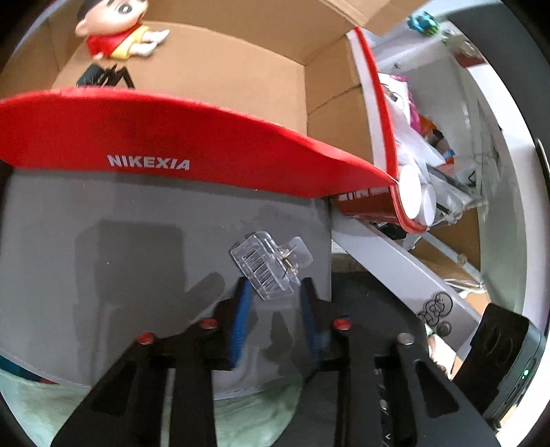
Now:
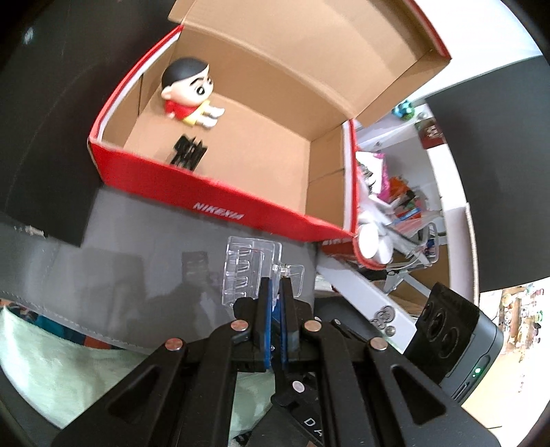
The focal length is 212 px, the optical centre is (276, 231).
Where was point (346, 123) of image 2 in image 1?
[352, 32]
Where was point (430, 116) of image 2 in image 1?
[460, 33]
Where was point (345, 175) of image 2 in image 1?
[364, 93]
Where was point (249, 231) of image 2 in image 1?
[217, 190]
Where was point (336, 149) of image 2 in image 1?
[342, 64]
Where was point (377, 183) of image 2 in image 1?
[406, 111]
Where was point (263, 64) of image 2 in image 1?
out of view
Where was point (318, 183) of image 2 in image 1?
[322, 112]
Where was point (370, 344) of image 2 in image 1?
on the gripper
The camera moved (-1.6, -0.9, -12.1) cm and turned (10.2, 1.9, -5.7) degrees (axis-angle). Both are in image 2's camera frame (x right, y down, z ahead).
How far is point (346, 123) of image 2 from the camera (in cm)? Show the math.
Match in image 1: (352, 32)
Lens distortion: too large to triangulate
Depth ≈ 31.8 cm
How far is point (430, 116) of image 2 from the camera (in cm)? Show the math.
Match in image 1: (460, 33)
Lens distortion: too large to triangulate
Depth ≈ 26.0 cm
